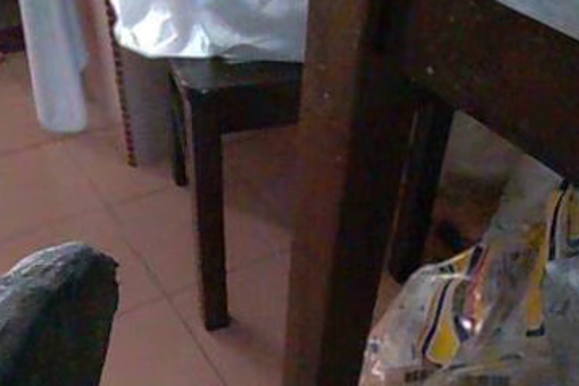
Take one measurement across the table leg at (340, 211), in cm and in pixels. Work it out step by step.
True span: about 8.0 cm
Opposite edges: (298, 208), (391, 216)
Span in the image = sqrt((391 - 298)^2 + (216 - 208)^2) = 93 px
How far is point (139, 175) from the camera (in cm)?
132.6
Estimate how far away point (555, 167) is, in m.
0.345
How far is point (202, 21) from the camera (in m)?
0.781
